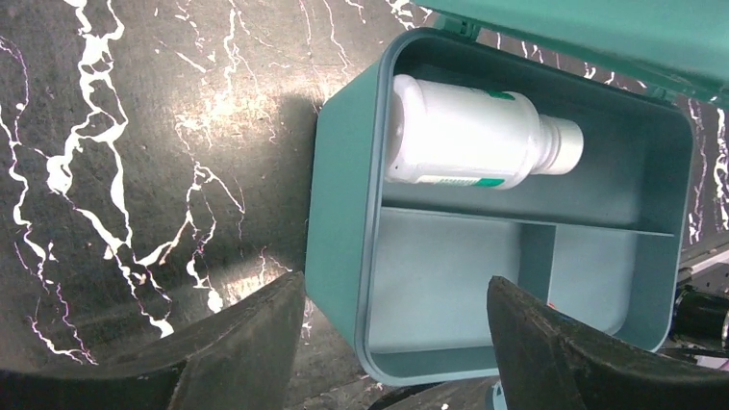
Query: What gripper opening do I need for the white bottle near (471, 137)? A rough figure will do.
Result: 4 centimetres
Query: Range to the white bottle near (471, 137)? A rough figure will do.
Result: 17 centimetres
